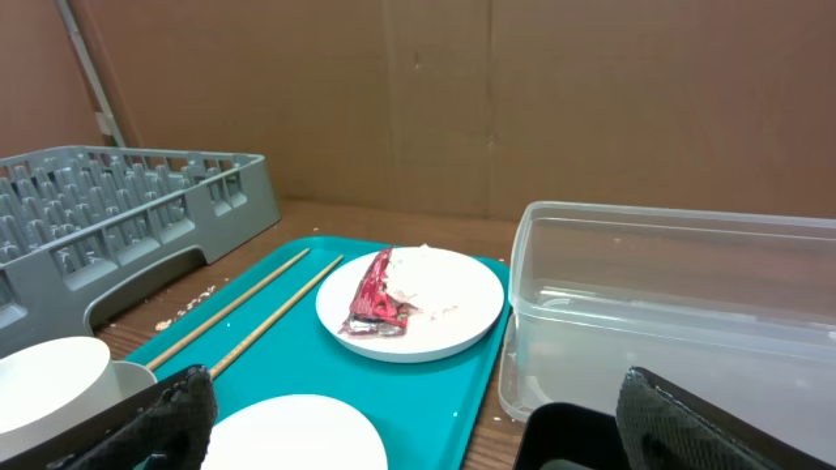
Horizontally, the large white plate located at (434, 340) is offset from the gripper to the right.
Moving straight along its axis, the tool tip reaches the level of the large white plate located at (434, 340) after 0.233 metres.
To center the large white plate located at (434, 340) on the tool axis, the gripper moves 0.016 metres right and 0.172 metres down.
